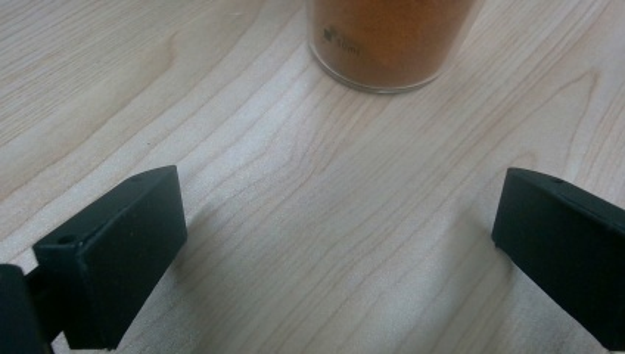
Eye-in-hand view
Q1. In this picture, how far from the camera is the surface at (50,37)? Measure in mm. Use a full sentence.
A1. From where the picture was taken, the surface at (50,37) is about 168 millimeters away.

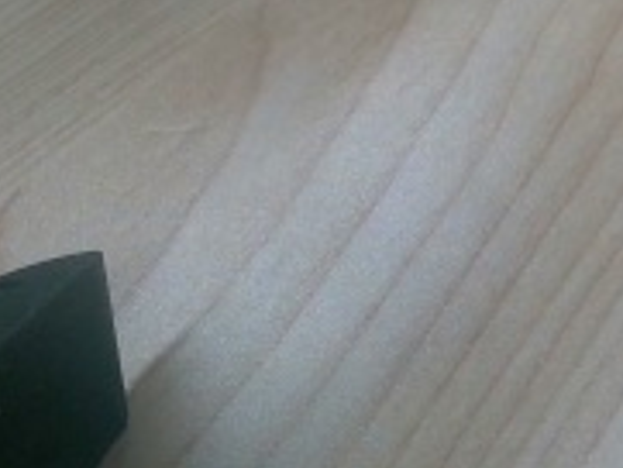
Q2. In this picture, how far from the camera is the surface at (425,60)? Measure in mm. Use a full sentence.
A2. From where the picture was taken, the surface at (425,60) is about 160 millimeters away.

